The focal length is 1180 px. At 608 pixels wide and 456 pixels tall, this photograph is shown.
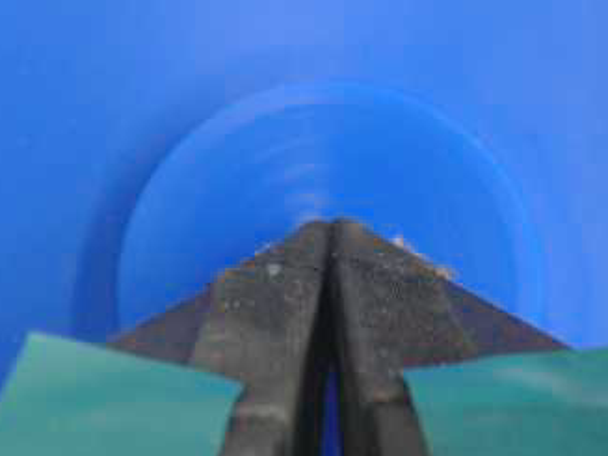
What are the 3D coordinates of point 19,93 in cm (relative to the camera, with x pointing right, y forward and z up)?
(-3.8, 15.9, 1.8)

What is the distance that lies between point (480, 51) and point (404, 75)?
0.036 feet

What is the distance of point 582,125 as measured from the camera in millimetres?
162

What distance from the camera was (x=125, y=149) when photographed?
0.524ft

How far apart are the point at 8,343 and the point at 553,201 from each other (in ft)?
0.25

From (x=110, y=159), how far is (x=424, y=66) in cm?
4.4

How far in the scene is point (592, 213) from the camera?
0.16 metres

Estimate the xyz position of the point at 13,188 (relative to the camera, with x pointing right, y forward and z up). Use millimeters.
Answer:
(-39, 159, 5)

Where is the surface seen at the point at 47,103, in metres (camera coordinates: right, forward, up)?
(-0.035, 0.159, 0.017)

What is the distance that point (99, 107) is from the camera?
15.9cm

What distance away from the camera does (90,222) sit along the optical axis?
0.524 ft

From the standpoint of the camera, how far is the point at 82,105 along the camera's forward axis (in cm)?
15.9

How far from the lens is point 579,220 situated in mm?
162

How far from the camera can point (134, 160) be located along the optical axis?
16.0 cm

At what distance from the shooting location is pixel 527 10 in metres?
0.16
